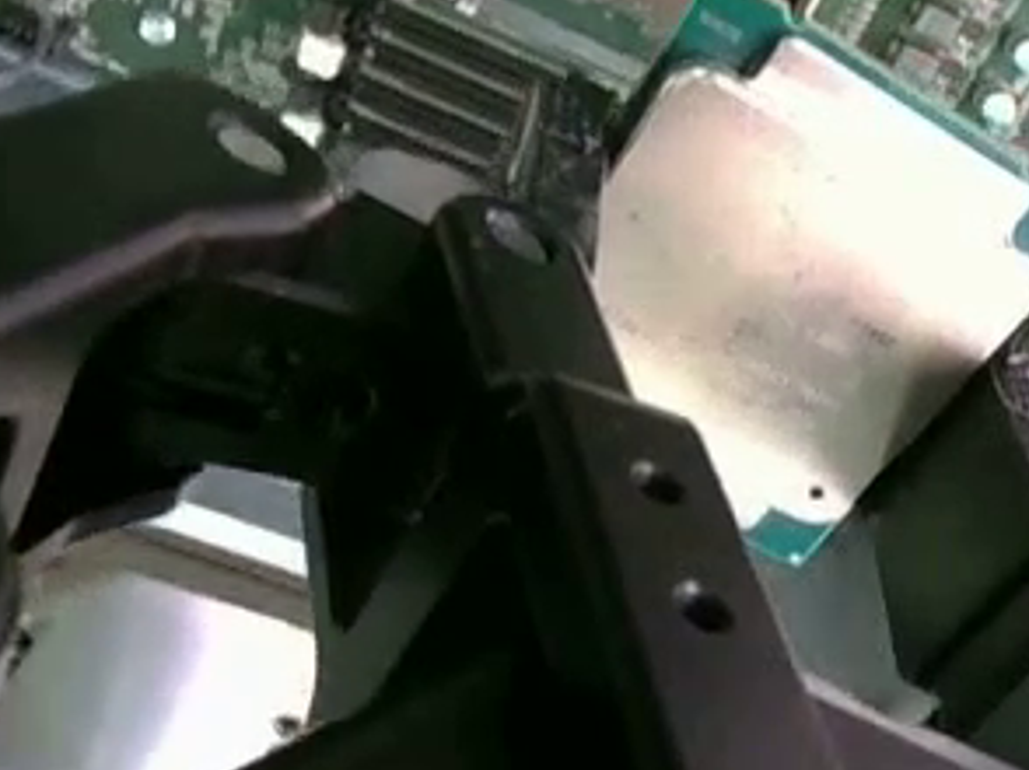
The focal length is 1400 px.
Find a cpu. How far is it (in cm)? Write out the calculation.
Position in the image: (820, 271)
Edges: (642, 119), (947, 398)
Apparent size = √((947 − 642)² + (398 − 119)²) = 413 px
Actual size ≈ 4.7 cm
Distance = focal length × actual size ÷ apparent size = 1400 × 4.7 ÷ 413 = 15.9 cm
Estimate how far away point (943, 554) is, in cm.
15.4
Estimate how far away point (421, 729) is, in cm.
7.8
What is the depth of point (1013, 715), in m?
0.124
